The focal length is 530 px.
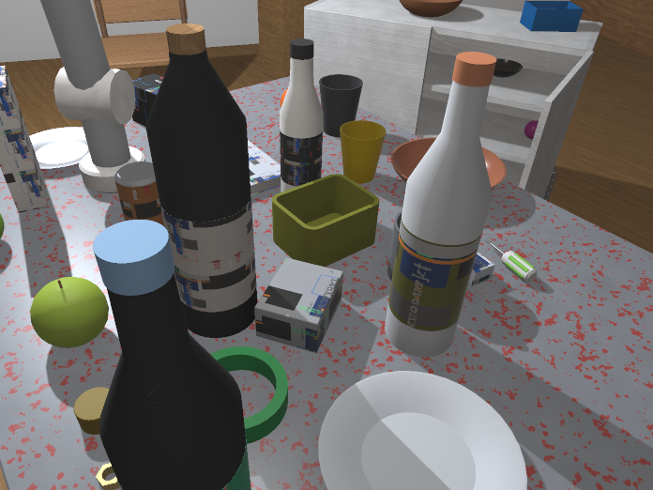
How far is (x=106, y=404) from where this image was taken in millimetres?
263

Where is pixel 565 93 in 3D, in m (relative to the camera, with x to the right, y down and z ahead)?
(0.522, -0.331, 1.180)

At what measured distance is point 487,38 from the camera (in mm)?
1438

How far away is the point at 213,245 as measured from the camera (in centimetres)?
49.6

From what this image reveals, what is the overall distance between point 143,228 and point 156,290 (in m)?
0.027

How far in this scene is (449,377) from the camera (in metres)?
0.541

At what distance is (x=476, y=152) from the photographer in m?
0.442

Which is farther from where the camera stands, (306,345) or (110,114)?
(110,114)

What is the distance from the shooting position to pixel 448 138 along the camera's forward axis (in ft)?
1.440

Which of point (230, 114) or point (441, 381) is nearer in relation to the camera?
point (230, 114)

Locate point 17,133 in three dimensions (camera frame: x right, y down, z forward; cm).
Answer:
(-41.2, -14.8, 68.9)

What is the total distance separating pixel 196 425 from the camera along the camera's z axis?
0.253m

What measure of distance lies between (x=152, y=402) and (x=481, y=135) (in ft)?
5.247

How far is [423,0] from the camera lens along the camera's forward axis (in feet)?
5.392

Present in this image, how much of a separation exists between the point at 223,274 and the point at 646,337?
0.473 meters

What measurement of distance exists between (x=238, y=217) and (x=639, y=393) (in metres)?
0.436

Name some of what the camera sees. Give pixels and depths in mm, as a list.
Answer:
- bottle [443, 220]: 457 mm
- bin [321, 209]: 753 mm
- nut [103, 475]: 435 mm
